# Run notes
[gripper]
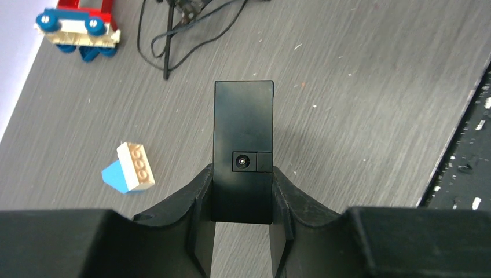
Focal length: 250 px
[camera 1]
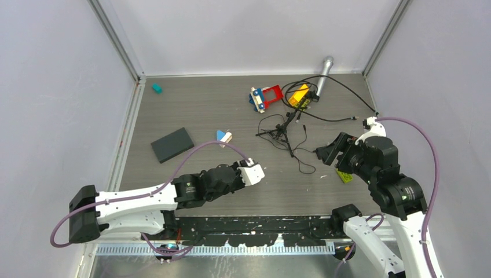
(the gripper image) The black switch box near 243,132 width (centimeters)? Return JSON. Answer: {"result_cm": 2.7}
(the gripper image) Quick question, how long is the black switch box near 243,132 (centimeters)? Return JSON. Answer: {"result_cm": 6.4}
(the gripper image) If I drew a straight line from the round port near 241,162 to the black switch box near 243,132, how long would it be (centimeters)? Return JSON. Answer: {"result_cm": 1.3}
